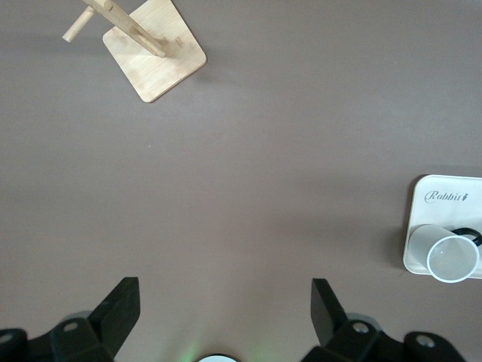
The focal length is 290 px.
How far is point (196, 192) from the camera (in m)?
0.645
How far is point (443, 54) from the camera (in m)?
0.574
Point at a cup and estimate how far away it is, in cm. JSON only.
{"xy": [449, 254], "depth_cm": 62.5}
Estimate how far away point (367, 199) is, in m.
0.628
